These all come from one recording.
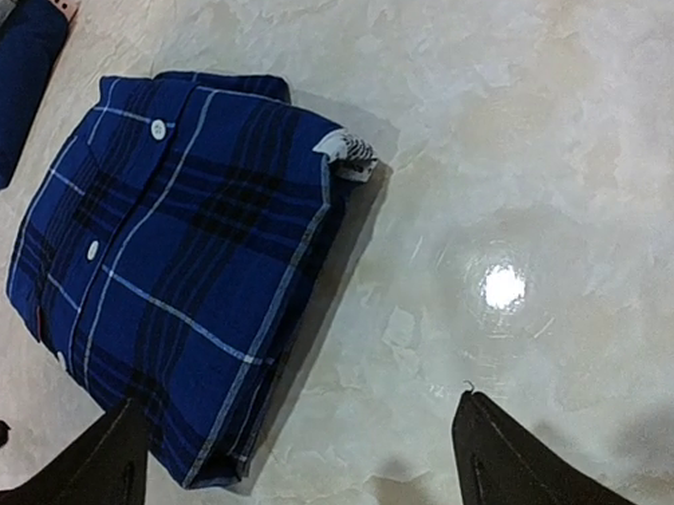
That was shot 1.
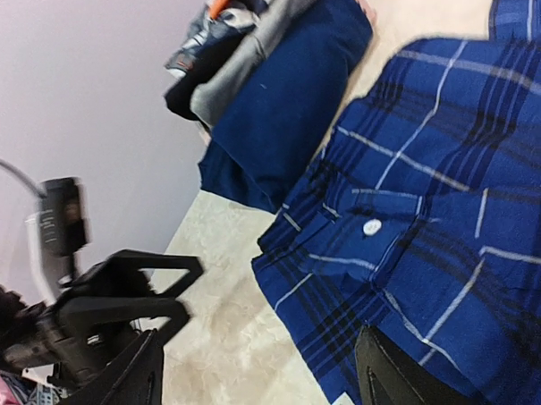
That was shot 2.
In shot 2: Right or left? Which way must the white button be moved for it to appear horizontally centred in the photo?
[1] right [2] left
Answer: [2]
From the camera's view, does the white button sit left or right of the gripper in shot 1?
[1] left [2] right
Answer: [1]
